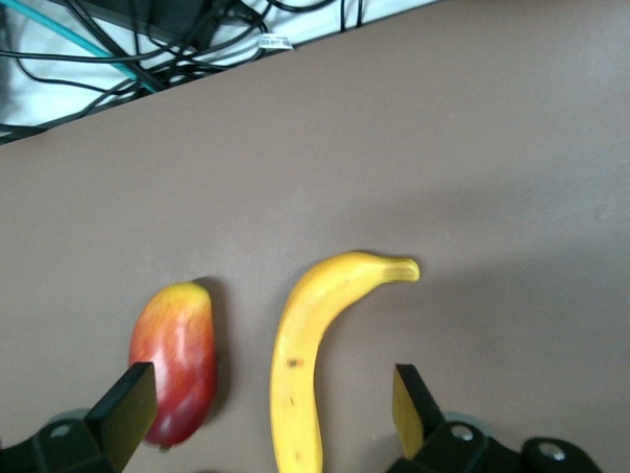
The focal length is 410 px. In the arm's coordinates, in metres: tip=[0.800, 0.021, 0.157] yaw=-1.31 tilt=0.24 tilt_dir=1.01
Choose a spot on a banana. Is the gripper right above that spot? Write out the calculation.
Banana: pixel (301, 364)
Spot straight below the gripper: (313, 335)
Gap right in the picture ≈ -0.008 m
Gap up in the picture ≈ -0.020 m
Picture right, in the arm's axes = (cos(yaw), sin(yaw)) = (cos(-1.31), sin(-1.31)) = (0.258, -0.966)
Picture up, in the arm's axes = (-sin(yaw), cos(yaw)) = (0.966, 0.258)
Move = gap right × picture right + gap up × picture up = -0.008 × (0.258, -0.966) + (-0.020) × (0.966, 0.258) = (-0.021, 0.003) m
Goal = tip + move = (0.800, 0.021) + (-0.021, 0.003) = (0.779, 0.024) m
Distance to move = √((-0.021)² + 0.003²) = 0.021 m
Lined up (within 0.02 m)? 0.021 ≥ 0.02, so no
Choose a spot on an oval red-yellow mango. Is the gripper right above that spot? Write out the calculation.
Oval red-yellow mango: pixel (177, 358)
Spot straight below the gripper: (313, 335)
Gap right in the picture ≈ -0.095 m
Gap up in the picture ≈ -0.014 m
Picture right, in the arm's axes = (cos(yaw), sin(yaw)) = (cos(-1.31), sin(-1.31)) = (0.258, -0.966)
Picture up, in the arm's axes = (-sin(yaw), cos(yaw)) = (0.966, 0.258)
Move = gap right × picture right + gap up × picture up = -0.095 × (0.258, -0.966) + (-0.014) × (0.966, 0.258) = (-0.038, 0.088) m
Goal = tip + move = (0.800, 0.021) + (-0.038, 0.088) = (0.762, 0.109) m
Distance to move = √((-0.038)² + 0.088²) = 0.096 m
Lined up (within 0.02 m)? 0.096 ≥ 0.02, so no
